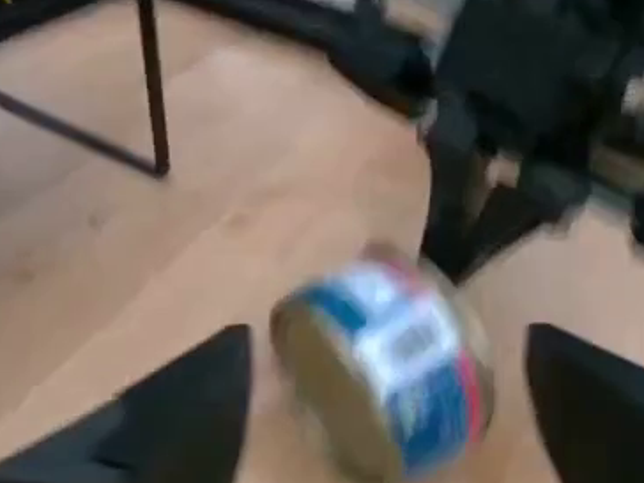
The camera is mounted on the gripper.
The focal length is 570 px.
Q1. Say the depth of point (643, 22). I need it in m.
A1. 0.214 metres

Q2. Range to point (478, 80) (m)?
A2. 0.207 metres

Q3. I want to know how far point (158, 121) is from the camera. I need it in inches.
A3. 13.0 inches

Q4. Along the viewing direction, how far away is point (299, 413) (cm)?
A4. 23.9 centimetres

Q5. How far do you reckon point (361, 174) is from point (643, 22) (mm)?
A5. 196 millimetres

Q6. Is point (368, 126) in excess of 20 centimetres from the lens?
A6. yes

